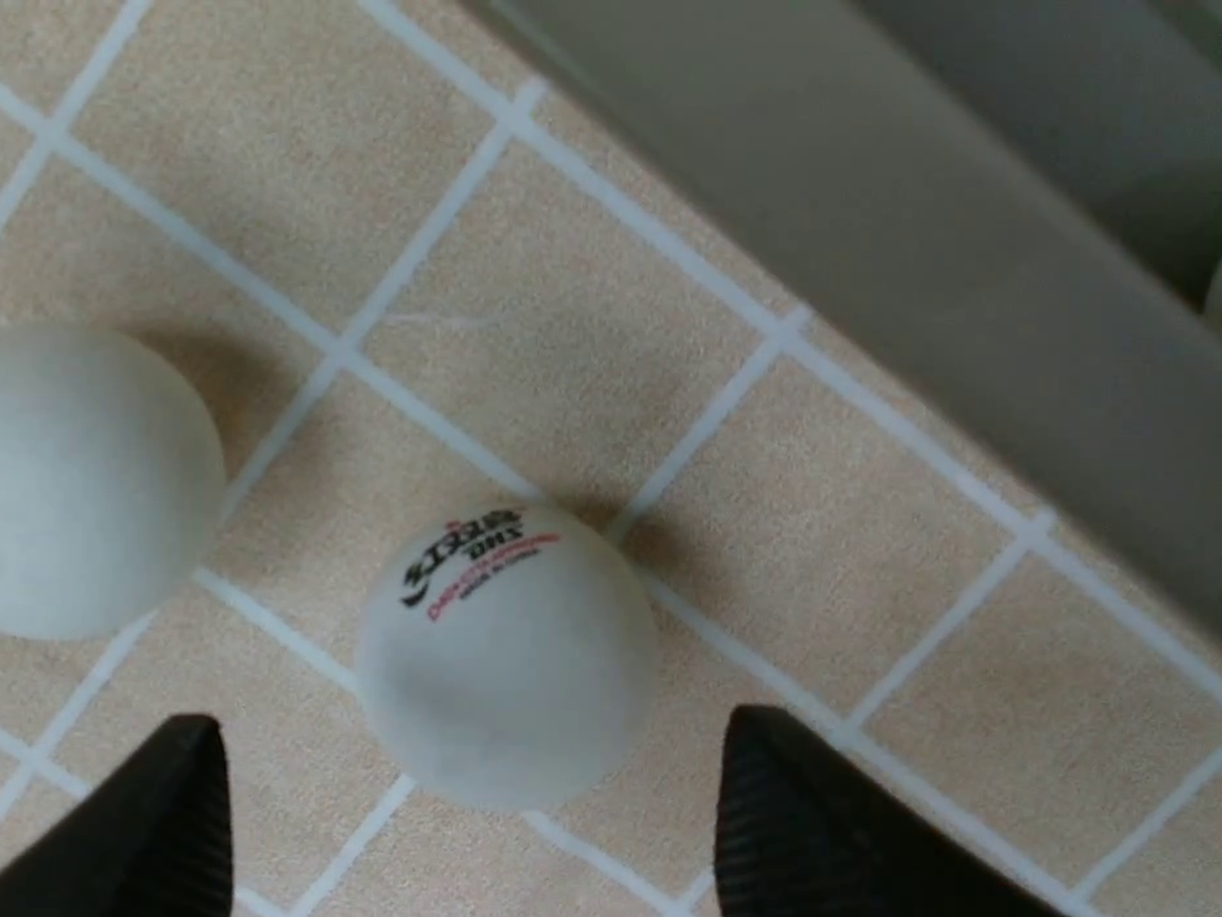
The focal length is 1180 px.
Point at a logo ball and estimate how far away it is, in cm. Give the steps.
Pixel: (507, 659)
Endpoints: (483, 810), (531, 505)
Span in pixels = sqrt((531 - 483)**2 + (810 - 505)**2) = 309 px
Physical span ~ 3.8 cm
Distance = focal length * physical span / span in pixels = 1180 * 3.8 / 309 = 14.5 cm
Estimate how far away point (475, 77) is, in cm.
15.6
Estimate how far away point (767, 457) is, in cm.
16.9
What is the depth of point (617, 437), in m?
0.168
